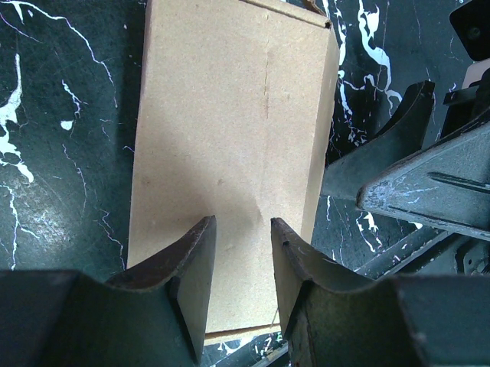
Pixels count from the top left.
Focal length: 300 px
How far are the pincers' tips from the box at pixel 239,82? [mm] Reply in plain English.
Answer: Distance from the fingertips to the box at pixel 239,82: 70 mm.
